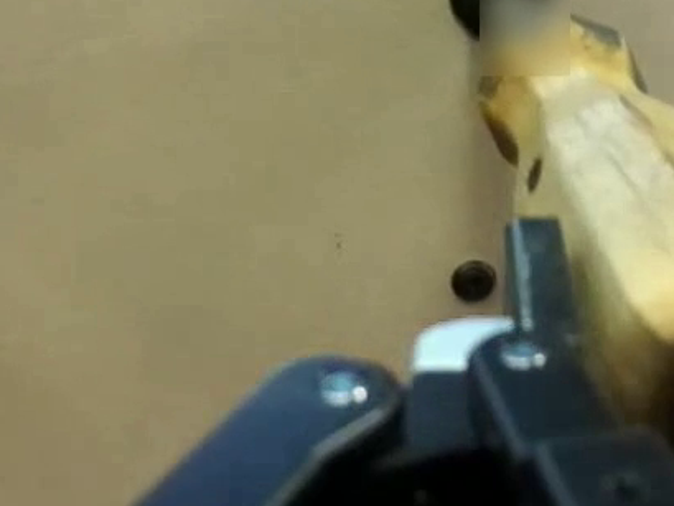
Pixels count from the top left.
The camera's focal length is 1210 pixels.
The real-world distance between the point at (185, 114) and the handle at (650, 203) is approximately 185 mm.
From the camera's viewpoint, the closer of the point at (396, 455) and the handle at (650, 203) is the point at (396, 455).
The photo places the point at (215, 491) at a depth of 106 mm.
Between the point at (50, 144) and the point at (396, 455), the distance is 228 mm.
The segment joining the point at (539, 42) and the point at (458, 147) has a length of 96 mm.
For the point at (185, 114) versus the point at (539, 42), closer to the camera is the point at (539, 42).
